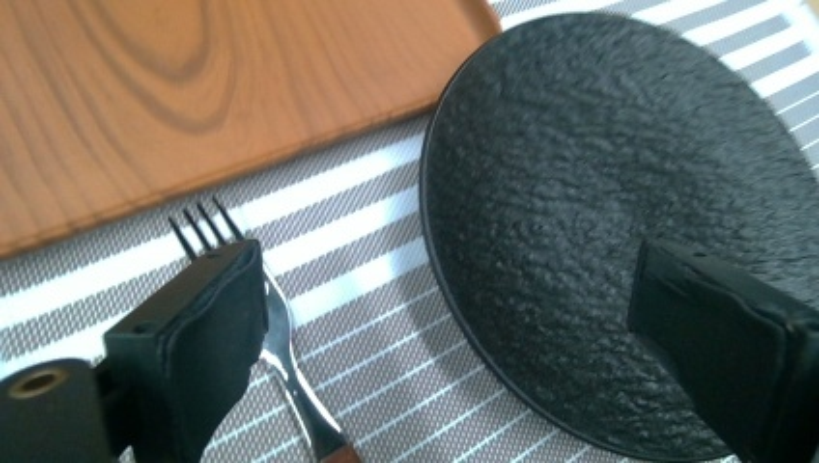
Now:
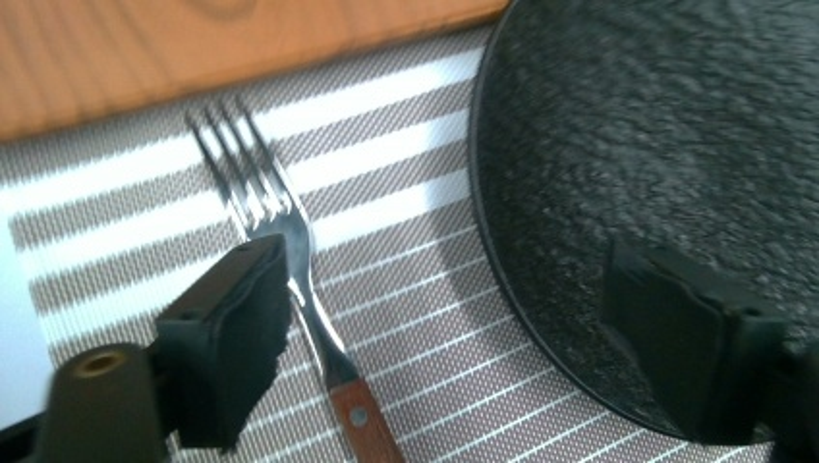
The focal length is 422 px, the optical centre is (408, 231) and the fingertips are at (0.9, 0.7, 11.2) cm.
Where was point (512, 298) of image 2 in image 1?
[479, 346]
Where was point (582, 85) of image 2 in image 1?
[513, 155]
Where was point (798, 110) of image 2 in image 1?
[694, 156]
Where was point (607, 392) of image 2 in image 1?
[580, 425]
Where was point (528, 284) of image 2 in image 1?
[491, 332]
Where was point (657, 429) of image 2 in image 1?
[633, 455]
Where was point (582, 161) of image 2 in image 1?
[524, 217]
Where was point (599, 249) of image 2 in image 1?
[551, 293]
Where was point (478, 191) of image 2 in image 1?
[435, 254]
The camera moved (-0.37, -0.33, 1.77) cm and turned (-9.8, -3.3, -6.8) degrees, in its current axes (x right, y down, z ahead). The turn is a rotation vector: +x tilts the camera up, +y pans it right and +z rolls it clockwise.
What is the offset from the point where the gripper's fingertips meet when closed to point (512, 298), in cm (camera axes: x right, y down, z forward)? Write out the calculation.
Match in image 1: (479, 346)
Lens distortion: small
Corrected for the turn = (479, 346) rotated by (9.8, 3.3, 6.8) degrees = (492, 281)
Shift in x = 492 - 512 = -20 px
Pixels from centre = 492 - 408 = 84 px
Depth = (focal length * move right - pixels from centre * move ahead) / shift = (422 * (-0.37) - 84 * 1.77) / (-20) = (-156.14 - 148.68) / (-20) = -304.82 / (-20) = 15.2 cm
Right of the camera = (x - centre x) * depth / focal length = (512 - 408) * 15.2 / 422 = 3.7 cm
Down from the camera = (y - centre y) * depth / focal length = (298 - 231) * 15.2 / 422 = 2.4 cm
Offset = (right, down, depth) - fingertips = (3.7, 2.4, 15.2) - (0.9, 0.7, 11.2) = (2.8, 1.7, 4.0) cm
Would the fingertips close on that exact spot? no
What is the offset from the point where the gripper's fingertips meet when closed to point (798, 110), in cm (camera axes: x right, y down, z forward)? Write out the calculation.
Match in image 1: (694, 156)
Lens distortion: small
Corrected for the turn = (694, 156) rotated by (9.8, 3.3, 6.8) degrees = (756, 113)
Shift in x = 756 - 798 = -42 px
Pixels from centre = 756 - 408 = 348 px
Depth = (focal length * move right - pixels from centre * move ahead) / shift = (422 * (-0.37) - 348 * 1.77) / (-42) = (-156.14 - 615.96) / (-42) = -772.1 / (-42) = 18.4 cm
Right of the camera ≈ 17.2 cm
Down from the camera ≈ -5.3 cm
Offset = (right, down, depth) - fingertips = (17.2, -5.3, 18.4) - (0.9, 0.7, 11.2) = (16.3, -6.0, 7.2) cm
Would the fingertips close on that exact spot? no
